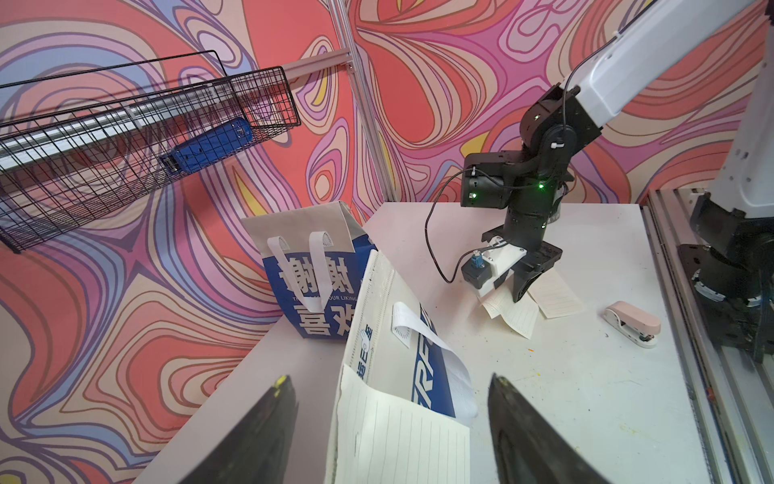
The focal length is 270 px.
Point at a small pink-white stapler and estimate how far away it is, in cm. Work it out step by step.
Location: (627, 318)
Edge pixels: (626, 336), (639, 308)
Size in the image = sqrt((639 - 626)**2 + (336 - 308)**2) = 31 px
Real size ~ 4.4 cm
Depth = focal length * real size / size in the image = 270 * 4.4 / 31 = 38.3 cm
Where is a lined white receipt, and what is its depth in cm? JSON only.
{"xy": [401, 442], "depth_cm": 18.5}
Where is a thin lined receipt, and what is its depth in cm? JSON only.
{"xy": [517, 313], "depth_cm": 48.4}
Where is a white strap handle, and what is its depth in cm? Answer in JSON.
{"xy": [315, 305], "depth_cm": 48.8}
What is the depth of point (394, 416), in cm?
19.2
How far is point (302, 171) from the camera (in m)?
0.716
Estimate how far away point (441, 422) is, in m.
0.218
